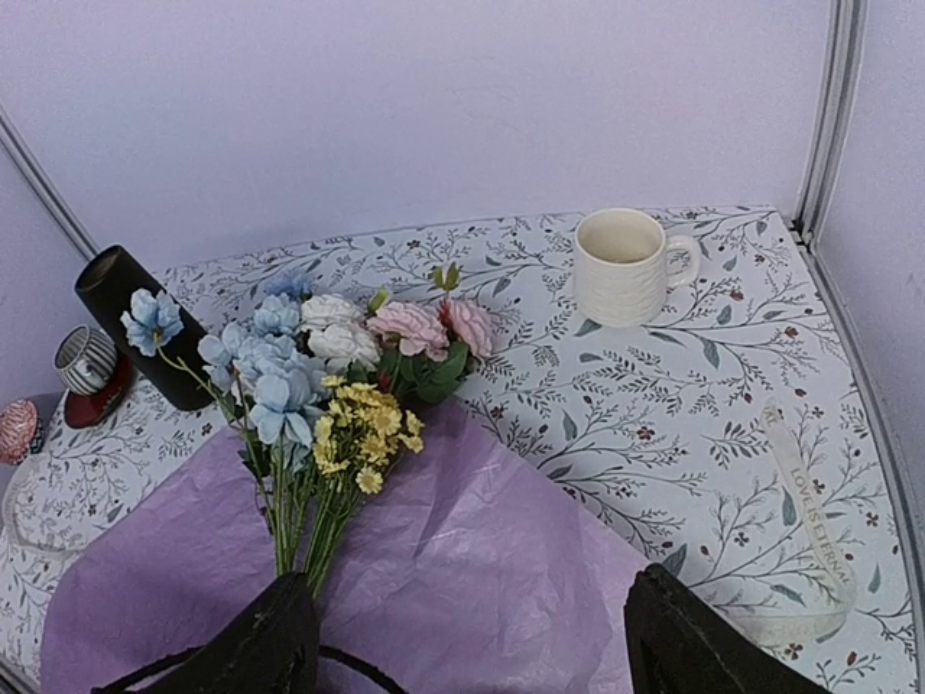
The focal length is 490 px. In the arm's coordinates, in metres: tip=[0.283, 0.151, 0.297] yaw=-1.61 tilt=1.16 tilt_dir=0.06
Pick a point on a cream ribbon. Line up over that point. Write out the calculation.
Cream ribbon: pixel (810, 528)
Spot straight below the gripper: (554, 662)
Gap right in the picture ≈ 0.222 m
Gap up in the picture ≈ 0.066 m
Picture right, in the arm's axes = (cos(yaw), sin(yaw)) = (cos(-1.61), sin(-1.61)) = (-0.039, -0.999)
Picture up, in the arm's axes = (-sin(yaw), cos(yaw)) = (0.999, -0.039)
Move = gap right · picture right + gap up · picture up = 0.222 · (-0.039, -0.999) + 0.066 · (0.999, -0.039) = (0.057, -0.224) m
New position = tip + move = (0.283, 0.151) + (0.057, -0.224) = (0.340, -0.073) m
Length of the move = √(0.057² + (-0.224)²) = 0.231 m
Lined up already (within 0.02 m)? 0.231 ≥ 0.02, so no
